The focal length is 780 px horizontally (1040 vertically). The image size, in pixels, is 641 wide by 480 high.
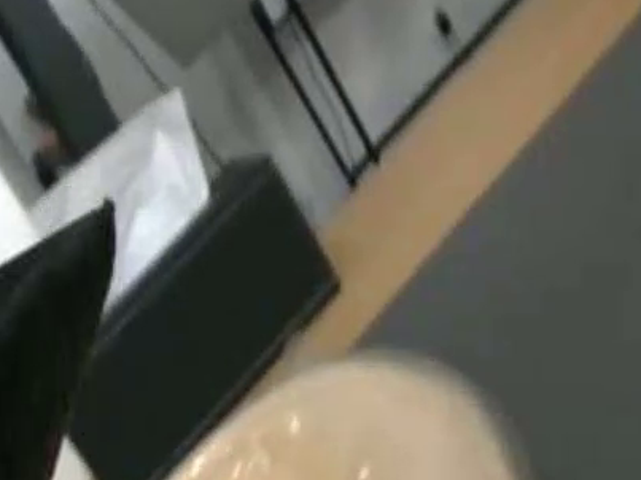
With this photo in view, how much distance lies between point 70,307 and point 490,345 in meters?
0.31

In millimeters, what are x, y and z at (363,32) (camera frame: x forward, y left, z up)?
(2948, -168, 593)

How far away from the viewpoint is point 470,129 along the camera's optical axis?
647mm

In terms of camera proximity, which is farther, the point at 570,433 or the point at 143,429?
the point at 143,429

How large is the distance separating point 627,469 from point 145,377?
34.5 cm

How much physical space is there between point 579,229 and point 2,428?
0.36m

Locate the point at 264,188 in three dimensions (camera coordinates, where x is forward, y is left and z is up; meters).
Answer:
(0.547, 0.039, 0.027)

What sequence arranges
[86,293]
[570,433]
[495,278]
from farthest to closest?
[495,278] > [570,433] > [86,293]

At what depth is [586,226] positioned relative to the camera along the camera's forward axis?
0.41 metres

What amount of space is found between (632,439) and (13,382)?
24.4 centimetres

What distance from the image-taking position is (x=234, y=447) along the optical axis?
0.31m

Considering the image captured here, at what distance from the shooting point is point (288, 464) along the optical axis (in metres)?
0.30

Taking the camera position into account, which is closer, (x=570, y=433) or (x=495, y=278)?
(x=570, y=433)

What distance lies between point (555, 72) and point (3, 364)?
0.56 meters

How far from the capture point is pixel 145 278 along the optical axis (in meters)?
0.54

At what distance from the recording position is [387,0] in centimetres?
296.4

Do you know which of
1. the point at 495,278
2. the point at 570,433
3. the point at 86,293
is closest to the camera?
the point at 86,293

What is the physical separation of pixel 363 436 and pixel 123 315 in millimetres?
294

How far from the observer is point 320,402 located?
0.29 meters

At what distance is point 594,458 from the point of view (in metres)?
0.29

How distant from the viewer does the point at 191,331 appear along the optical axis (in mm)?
538

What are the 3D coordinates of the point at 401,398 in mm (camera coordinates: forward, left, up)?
(258, -28, -40)

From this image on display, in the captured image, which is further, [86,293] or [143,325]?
[143,325]
